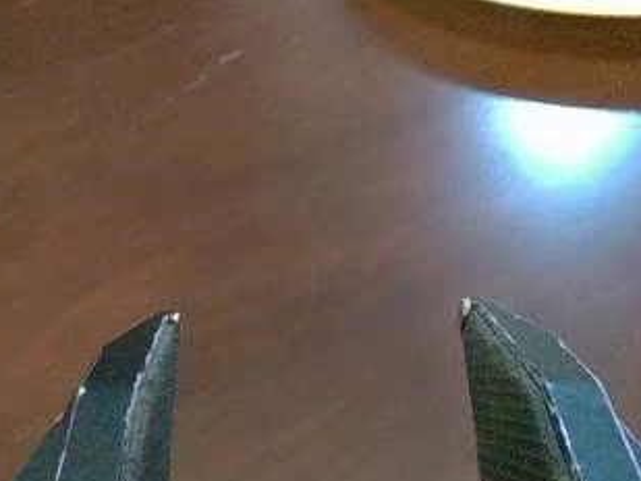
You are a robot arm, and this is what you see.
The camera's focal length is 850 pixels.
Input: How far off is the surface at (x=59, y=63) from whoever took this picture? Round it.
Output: Approximately 12 in
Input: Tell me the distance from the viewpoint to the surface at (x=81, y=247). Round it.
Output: Approximately 9 in
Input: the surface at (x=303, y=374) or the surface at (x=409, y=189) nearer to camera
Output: The surface at (x=303, y=374)
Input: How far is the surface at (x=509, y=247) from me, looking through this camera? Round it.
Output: Approximately 9 in
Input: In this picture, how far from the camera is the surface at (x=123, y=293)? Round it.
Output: Approximately 9 in
